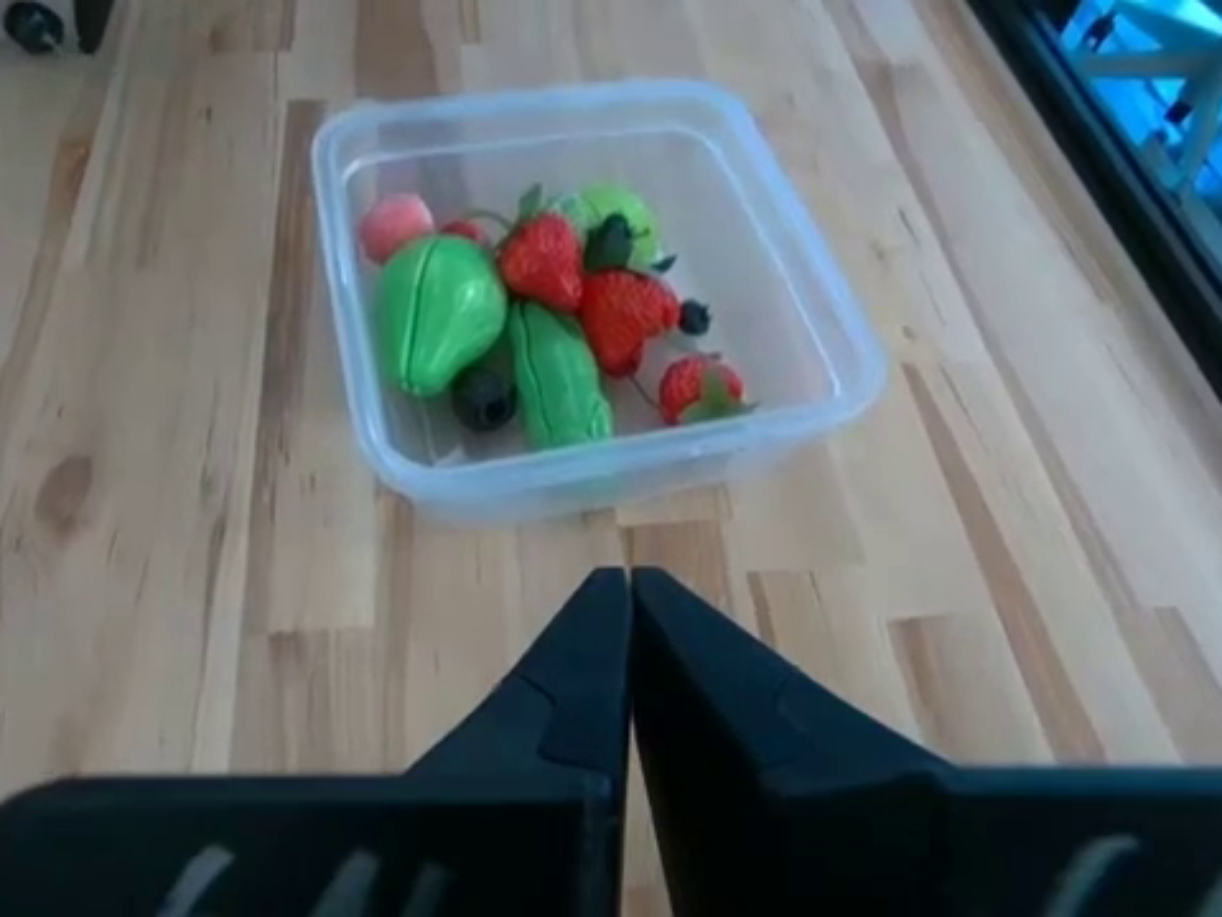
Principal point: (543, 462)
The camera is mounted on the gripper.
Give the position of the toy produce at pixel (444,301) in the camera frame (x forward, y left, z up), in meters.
[0.301, 0.041, 0.059]
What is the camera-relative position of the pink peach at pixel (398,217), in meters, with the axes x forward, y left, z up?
[0.322, 0.062, 0.095]
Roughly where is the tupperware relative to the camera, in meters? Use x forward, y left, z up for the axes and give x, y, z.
[0.346, -0.043, 0.137]
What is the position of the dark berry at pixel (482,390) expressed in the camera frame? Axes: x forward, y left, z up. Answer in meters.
[0.316, 0.028, 0.027]
